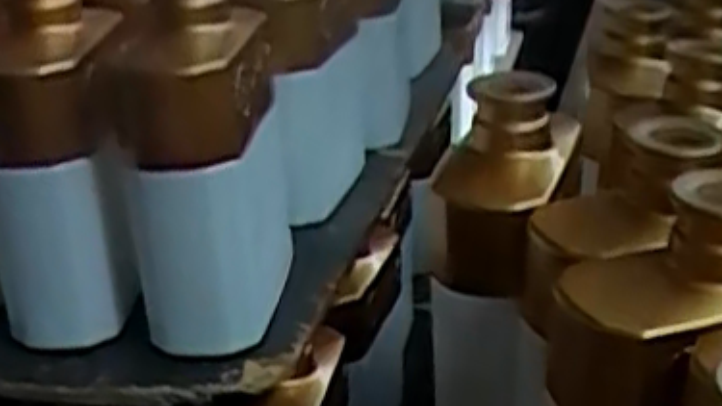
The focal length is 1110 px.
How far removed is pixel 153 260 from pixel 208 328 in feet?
0.126

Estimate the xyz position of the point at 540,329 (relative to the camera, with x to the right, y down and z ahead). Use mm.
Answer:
(70, 49, 429)

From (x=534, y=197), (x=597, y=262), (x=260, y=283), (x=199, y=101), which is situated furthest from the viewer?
(x=260, y=283)

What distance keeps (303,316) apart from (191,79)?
12.7 centimetres

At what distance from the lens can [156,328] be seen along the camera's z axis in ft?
1.634

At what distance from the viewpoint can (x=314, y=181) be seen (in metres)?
0.609

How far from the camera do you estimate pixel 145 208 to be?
1.528 feet

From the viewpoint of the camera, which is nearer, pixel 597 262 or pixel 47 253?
pixel 597 262

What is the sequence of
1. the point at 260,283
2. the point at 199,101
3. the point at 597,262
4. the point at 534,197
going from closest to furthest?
the point at 597,262, the point at 534,197, the point at 199,101, the point at 260,283

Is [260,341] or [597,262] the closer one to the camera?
[597,262]

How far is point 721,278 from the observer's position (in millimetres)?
352

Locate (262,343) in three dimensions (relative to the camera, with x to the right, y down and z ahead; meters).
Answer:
(-0.044, 0.064, 0.499)

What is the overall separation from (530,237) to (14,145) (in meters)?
0.222

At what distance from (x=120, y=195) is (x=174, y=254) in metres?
0.034

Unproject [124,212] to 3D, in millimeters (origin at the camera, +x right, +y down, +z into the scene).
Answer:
(-102, 4, 478)

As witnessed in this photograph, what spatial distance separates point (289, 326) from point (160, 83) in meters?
0.128

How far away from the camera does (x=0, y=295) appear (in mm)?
508

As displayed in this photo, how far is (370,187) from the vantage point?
0.649 meters

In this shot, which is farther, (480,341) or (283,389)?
(283,389)

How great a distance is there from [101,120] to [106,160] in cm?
1.7

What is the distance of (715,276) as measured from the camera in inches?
13.81

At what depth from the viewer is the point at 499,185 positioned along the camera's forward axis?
1.467 feet

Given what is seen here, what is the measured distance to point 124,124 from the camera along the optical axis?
46.5 centimetres
